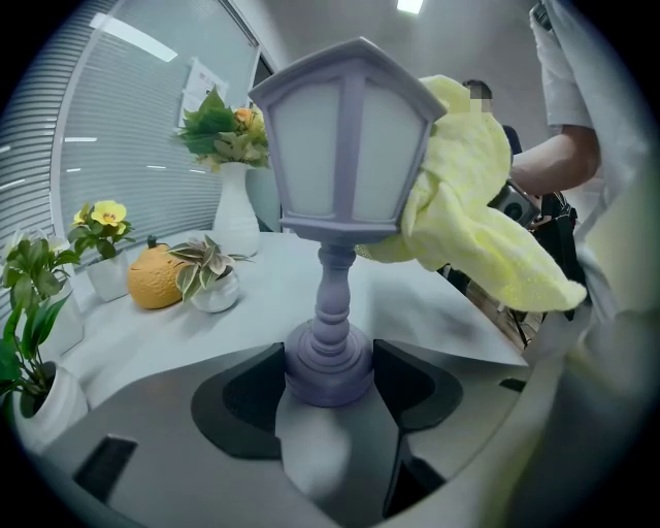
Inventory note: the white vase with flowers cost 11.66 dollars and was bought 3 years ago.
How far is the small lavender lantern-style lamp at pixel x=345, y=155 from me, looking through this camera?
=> Looks like 3.9 centimetres.
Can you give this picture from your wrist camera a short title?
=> Wiping a Lantern-Style Lamp
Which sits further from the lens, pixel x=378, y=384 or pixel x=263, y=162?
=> Pixel x=263, y=162, it's more distant.
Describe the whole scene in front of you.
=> A lavender lantern-style lamp stands between the dark gripper jaws, with a yellow cloth held against its side. Behind it is a white table with several potted plants, a round orange object and a white vase of flowers. A person in a light short-sleeved top is on the right, and a glass partition with blinds is on the left.
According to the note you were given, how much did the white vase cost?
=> 11.66 dollars
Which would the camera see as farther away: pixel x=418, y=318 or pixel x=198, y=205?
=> Pixel x=198, y=205, I'd say.
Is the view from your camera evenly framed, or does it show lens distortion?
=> Strong fisheye distortion with dark corners
